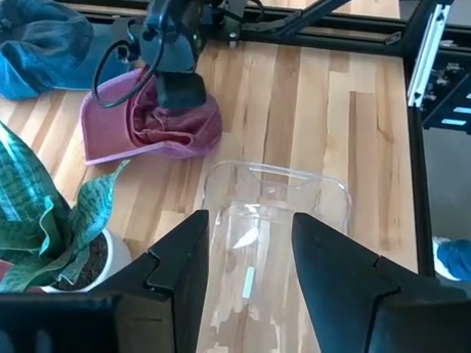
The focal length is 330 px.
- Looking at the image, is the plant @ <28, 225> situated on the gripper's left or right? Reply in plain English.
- Horizontally, the plant @ <28, 225> is offset from the gripper to the left.
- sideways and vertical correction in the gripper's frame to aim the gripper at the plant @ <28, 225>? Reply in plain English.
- To line the gripper up with the plant @ <28, 225> in its own frame, it should move 20.5cm to the left and 10.4cm down.
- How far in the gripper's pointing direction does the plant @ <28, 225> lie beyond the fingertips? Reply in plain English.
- The gripper's remaining advance to be level with the plant @ <28, 225> is 18.7cm.
